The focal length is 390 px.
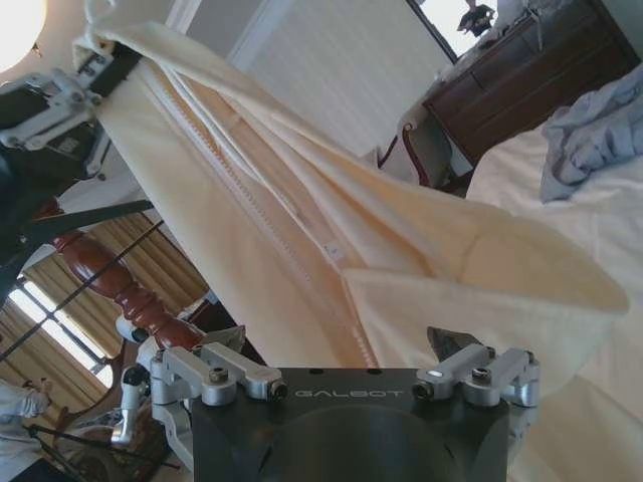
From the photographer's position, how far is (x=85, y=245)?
0.77 meters

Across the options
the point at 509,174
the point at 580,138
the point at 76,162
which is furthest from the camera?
the point at 509,174

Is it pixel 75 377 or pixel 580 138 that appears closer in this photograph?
pixel 580 138

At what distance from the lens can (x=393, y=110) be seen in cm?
362.3

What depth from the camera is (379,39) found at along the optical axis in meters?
3.33

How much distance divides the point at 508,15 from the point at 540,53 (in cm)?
32.3

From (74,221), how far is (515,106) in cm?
286.7

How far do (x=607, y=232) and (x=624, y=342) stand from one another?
0.27 meters

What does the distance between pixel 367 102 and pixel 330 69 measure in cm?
46.7

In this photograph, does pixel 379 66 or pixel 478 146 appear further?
pixel 379 66

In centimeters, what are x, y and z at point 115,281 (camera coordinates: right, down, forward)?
(-39.4, 7.3, 76.4)

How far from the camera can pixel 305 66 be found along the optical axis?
3.79 metres

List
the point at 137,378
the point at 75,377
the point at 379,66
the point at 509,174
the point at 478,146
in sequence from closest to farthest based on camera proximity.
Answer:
the point at 509,174 → the point at 137,378 → the point at 478,146 → the point at 379,66 → the point at 75,377

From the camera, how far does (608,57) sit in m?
2.34

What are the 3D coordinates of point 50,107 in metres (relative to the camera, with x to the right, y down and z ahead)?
(-0.158, -0.081, 0.232)

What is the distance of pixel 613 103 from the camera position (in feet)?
3.12

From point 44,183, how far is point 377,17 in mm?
3561

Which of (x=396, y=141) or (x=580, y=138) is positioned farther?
(x=396, y=141)

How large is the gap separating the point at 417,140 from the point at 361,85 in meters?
0.98

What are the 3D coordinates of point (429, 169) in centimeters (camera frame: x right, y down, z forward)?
(88.3, -59.1, 308.8)

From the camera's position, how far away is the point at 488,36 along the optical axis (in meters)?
2.67

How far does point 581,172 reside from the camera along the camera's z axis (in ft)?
2.96

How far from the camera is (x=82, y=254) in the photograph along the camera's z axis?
75.8cm
